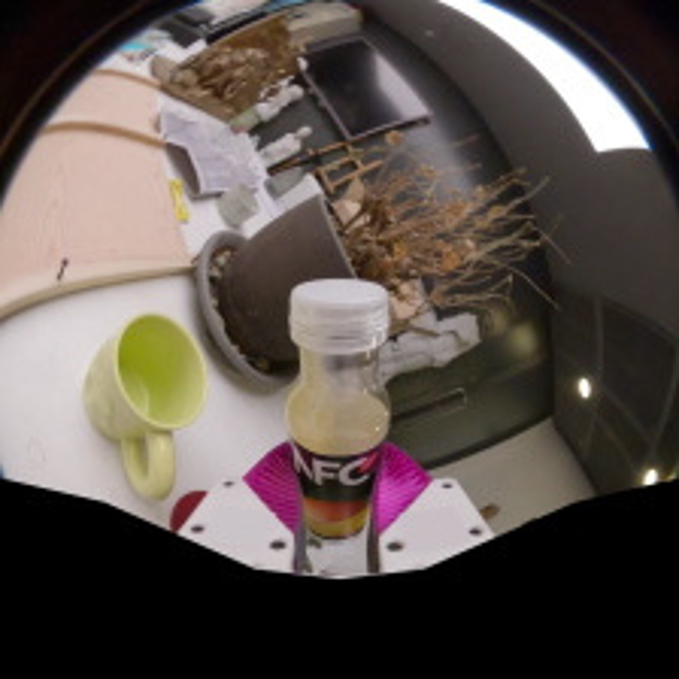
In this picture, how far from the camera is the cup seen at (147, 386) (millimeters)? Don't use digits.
One hundred eighty-three millimetres.
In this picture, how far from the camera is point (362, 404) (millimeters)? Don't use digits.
Ninety-eight millimetres.
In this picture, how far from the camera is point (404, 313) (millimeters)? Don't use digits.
Six hundred seventy-one millimetres.
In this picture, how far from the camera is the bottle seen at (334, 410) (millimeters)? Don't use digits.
Ninety-five millimetres.
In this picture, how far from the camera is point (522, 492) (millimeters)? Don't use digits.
Two thousand two hundred seventy-five millimetres.
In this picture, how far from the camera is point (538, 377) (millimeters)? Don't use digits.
Two thousand seven hundred forty millimetres.
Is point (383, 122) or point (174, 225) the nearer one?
Point (174, 225).
